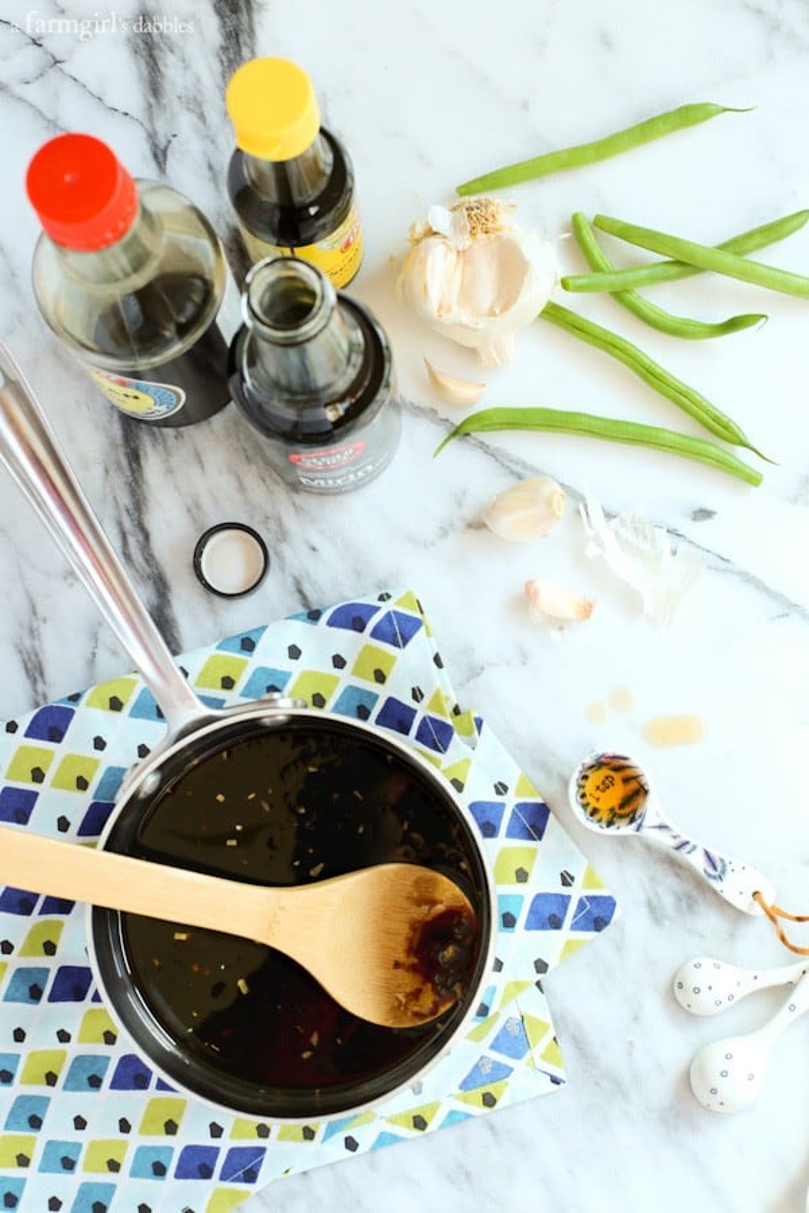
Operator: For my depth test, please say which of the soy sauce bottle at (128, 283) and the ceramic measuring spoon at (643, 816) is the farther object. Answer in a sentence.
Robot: For the soy sauce bottle at (128, 283) versus the ceramic measuring spoon at (643, 816), the deeper object is the ceramic measuring spoon.
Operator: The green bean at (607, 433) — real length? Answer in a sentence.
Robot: Tip to tip, the green bean at (607, 433) measures about 11.5 cm.
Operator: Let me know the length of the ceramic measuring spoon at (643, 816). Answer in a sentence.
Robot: The length of the ceramic measuring spoon at (643, 816) is about 8.8 cm.
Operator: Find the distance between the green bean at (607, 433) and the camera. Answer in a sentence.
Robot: In this image, the depth of the green bean at (607, 433) is roughly 65.7 cm.
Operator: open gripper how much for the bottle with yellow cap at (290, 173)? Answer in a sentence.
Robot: The estimated width of the bottle with yellow cap at (290, 173) is 4.3 cm.
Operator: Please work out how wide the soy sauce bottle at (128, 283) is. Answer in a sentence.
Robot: In reality, the soy sauce bottle at (128, 283) is 6.2 cm wide.
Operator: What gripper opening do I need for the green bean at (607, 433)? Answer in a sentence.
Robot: To grasp the green bean at (607, 433), the gripper must open about 0.8 cm.
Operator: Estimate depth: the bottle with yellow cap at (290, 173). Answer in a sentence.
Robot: The bottle with yellow cap at (290, 173) is at a depth of 57.7 cm.
